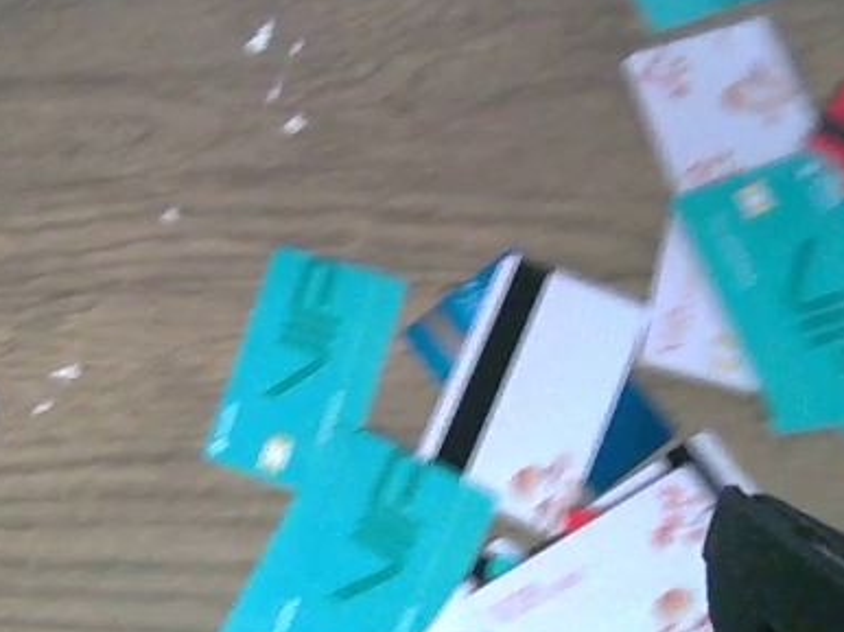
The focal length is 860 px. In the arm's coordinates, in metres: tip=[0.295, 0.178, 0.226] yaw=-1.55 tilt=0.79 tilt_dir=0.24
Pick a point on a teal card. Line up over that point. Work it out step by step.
Teal card: pixel (324, 324)
Where the gripper would land: (444, 538)
Gap right in the image ~ -0.041 m
Gap up in the image ~ 0.077 m
Image right, in the arm's axes = (cos(yaw), sin(yaw)) = (cos(-1.55), sin(-1.55)) = (0.021, -1.000)
Image up, in the arm's axes = (-sin(yaw), cos(yaw)) = (1.000, 0.021)
Move = gap right * image right + gap up * image up = -0.041 * (0.021, -1.000) + 0.077 * (1.000, 0.021) = (0.076, 0.043) m
New position = tip + move = (0.295, 0.178) + (0.076, 0.043) = (0.371, 0.221) m
Length of the move = sqrt(0.076**2 + 0.043**2) = 0.087 m
Lined up before the move (within 0.02 m)? 0.087 >= 0.02, so no
